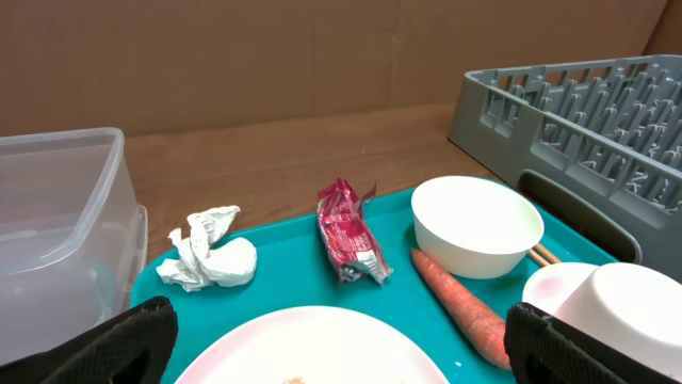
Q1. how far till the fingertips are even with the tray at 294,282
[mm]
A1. ~173 millimetres.

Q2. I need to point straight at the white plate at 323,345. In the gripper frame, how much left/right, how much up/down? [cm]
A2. 1.3 centimetres to the left; 13.6 centimetres down.

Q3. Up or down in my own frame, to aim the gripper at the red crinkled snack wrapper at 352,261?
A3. Down.

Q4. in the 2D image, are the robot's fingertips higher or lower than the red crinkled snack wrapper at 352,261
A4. Lower.

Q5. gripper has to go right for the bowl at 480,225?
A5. Yes.

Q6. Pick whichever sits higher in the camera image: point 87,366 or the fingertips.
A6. The fingertips.

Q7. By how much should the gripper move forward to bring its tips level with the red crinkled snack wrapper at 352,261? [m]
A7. ~0.166 metres.

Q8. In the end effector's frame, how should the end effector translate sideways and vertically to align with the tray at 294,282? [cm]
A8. 4.2 centimetres to the left; 13.7 centimetres down.

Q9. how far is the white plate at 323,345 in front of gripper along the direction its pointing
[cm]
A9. ~10.5 centimetres.

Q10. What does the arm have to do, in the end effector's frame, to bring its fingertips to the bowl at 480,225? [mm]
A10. 142 millimetres to the right; 114 millimetres down; 234 millimetres forward.

